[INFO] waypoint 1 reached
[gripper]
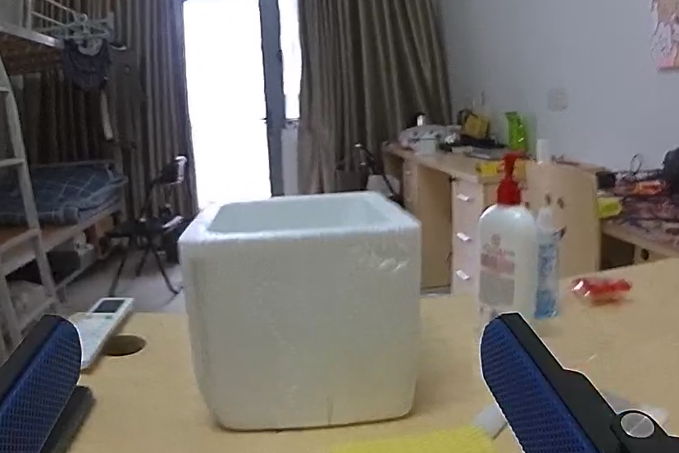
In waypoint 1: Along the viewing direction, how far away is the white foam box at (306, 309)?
Approximately 34.1 cm.
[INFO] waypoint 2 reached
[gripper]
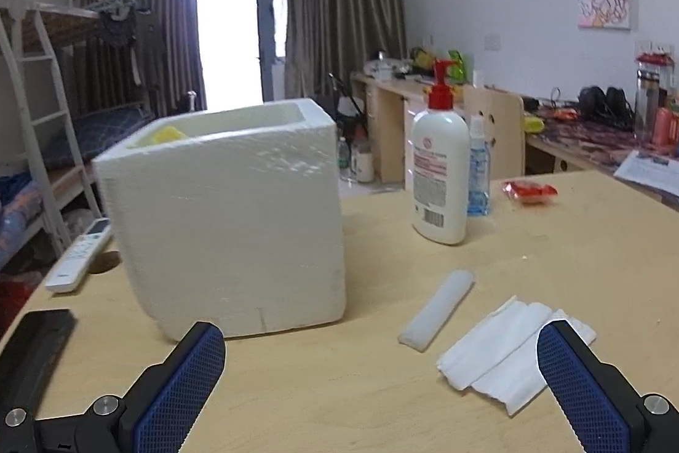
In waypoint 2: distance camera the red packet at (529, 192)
Approximately 49.0 cm.
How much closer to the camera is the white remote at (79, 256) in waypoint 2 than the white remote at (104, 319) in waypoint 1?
19.9 cm.
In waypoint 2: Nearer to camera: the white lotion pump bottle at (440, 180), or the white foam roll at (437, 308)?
The white foam roll.
